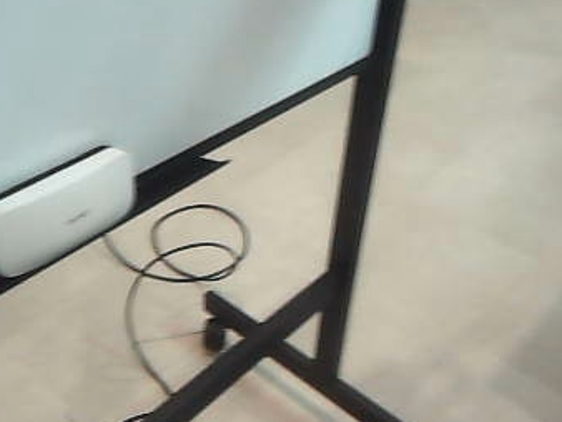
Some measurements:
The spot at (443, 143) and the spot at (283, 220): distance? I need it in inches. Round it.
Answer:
22 inches
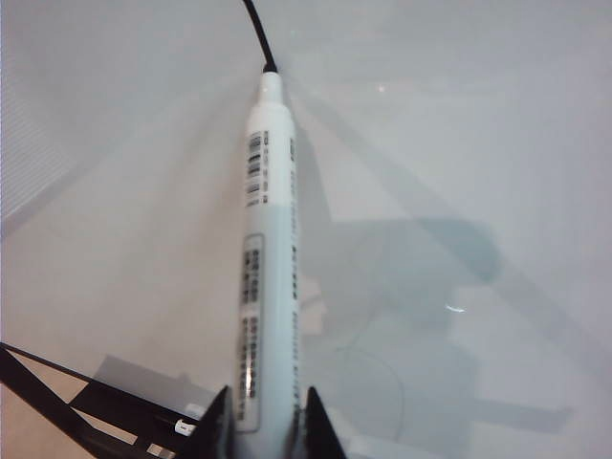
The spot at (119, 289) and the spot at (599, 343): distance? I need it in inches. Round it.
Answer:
12 inches
